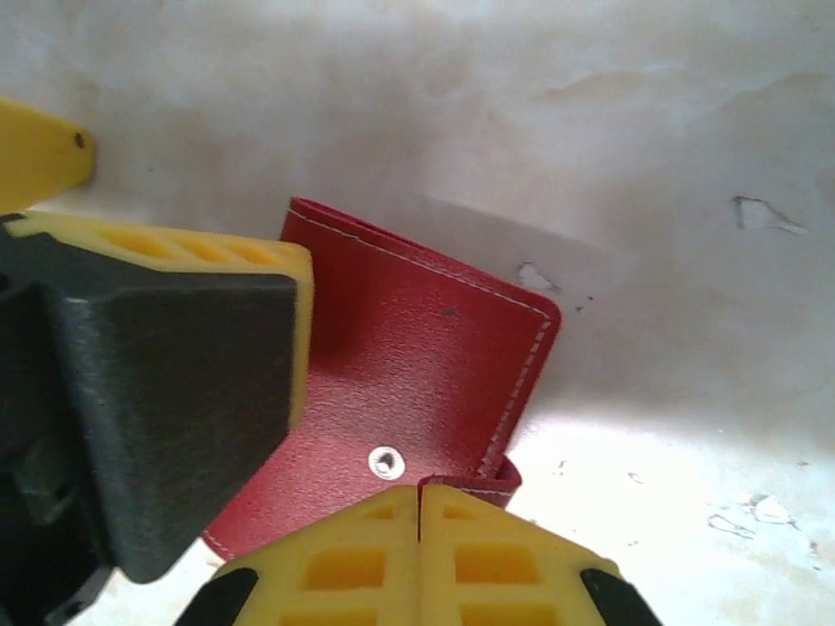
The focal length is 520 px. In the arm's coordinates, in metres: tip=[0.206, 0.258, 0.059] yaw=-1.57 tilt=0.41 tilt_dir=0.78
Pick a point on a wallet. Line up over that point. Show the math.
Wallet: at (431, 348)
Going straight down, the gripper lands at: (467, 428)
Offset right in the image ≈ -0.009 m
Offset up in the image ≈ 0.021 m
Image right, in the arm's axes = (cos(yaw), sin(yaw)) = (cos(-1.57), sin(-1.57)) = (0.001, -1.000)
Image up, in the arm's axes = (-sin(yaw), cos(yaw)) = (1.000, 0.001)
Move = offset right · image right + offset up · image up = -0.009 · (0.001, -1.000) + 0.021 · (1.000, 0.001) = (0.021, 0.009) m
New position = tip + move = (0.206, 0.258) + (0.021, 0.009) = (0.227, 0.267) m
Length of the move = √(0.021² + 0.009²) = 0.023 m
Lined up to begin with (within 0.02 m)? 0.023 ≥ 0.02, so no
